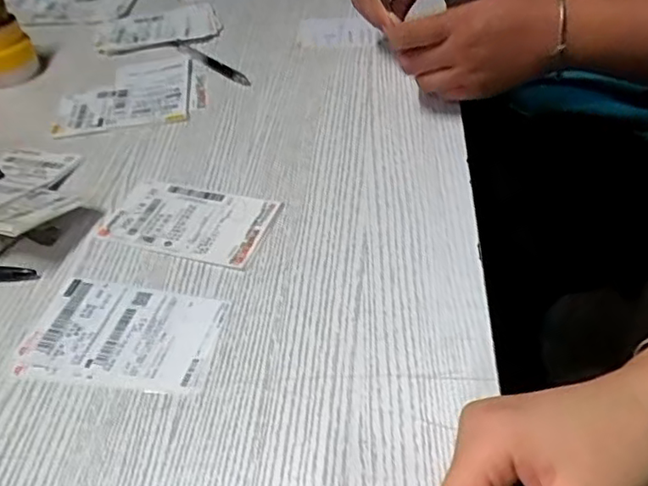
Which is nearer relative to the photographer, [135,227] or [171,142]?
[135,227]

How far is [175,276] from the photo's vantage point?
0.44 metres

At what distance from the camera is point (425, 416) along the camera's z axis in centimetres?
35.0

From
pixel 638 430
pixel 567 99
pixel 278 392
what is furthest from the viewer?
pixel 567 99

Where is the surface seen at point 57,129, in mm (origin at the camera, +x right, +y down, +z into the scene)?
(-259, -110, 591)

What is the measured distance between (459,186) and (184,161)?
0.24 meters

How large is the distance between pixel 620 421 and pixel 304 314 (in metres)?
0.21

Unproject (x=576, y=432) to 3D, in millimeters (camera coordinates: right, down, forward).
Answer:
(101, 76, 243)

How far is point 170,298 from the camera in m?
0.43

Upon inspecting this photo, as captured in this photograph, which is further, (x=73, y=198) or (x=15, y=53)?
(x=15, y=53)

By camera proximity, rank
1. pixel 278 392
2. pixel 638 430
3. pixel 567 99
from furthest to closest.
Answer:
pixel 567 99 > pixel 278 392 > pixel 638 430

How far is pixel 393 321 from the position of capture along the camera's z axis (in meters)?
0.40

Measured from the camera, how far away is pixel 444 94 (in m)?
0.55

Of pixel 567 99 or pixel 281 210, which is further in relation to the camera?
pixel 567 99

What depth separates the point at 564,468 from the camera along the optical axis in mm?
237

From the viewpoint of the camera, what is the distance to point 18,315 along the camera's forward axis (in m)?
0.43

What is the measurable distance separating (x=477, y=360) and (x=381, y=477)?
9.5 cm

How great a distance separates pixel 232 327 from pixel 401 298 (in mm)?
116

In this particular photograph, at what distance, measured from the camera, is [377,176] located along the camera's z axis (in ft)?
1.67

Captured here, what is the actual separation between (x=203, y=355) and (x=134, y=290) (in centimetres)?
8.3

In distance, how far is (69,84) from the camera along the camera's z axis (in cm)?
64.1

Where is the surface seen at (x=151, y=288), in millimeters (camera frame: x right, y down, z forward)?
(-123, 33, 435)

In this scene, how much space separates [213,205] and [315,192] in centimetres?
8.3
